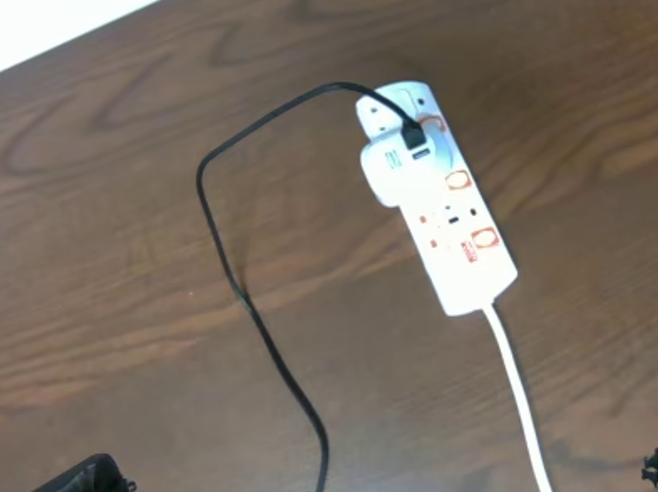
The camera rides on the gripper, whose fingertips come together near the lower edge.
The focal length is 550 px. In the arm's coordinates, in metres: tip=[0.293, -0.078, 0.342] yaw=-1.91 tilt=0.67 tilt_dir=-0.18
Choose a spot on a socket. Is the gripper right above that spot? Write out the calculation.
Socket: pixel (437, 221)
Spot straight below the gripper: (436, 430)
Offset right in the image ≈ 0.004 m
Offset up in the image ≈ 0.165 m
Image right, in the arm's axes = (cos(yaw), sin(yaw)) = (cos(-1.91), sin(-1.91)) = (-0.333, -0.943)
Image up, in the arm's axes = (-sin(yaw), cos(yaw)) = (0.943, -0.333)
Move = offset right × image right + offset up × image up = 0.004 × (-0.333, -0.943) + 0.165 × (0.943, -0.333) = (0.154, -0.059) m
New position = tip + move = (0.293, -0.078) + (0.154, -0.059) = (0.447, -0.137) m
Distance to move = √(0.154² + (-0.059)²) = 0.165 m
Lined up (within 0.02 m)? 0.165 ≥ 0.02, so no
